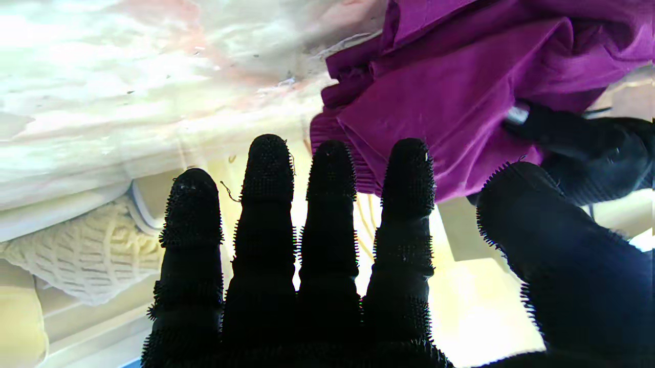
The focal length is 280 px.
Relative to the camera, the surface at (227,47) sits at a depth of 13.5 centimetres.
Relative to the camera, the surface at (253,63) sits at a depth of 16.1 centimetres.
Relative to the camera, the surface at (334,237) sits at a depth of 9.8 centimetres.
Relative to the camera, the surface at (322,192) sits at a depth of 10.5 centimetres.
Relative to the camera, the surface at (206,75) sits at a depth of 16.2 centimetres.
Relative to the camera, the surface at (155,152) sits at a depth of 32.4 centimetres.
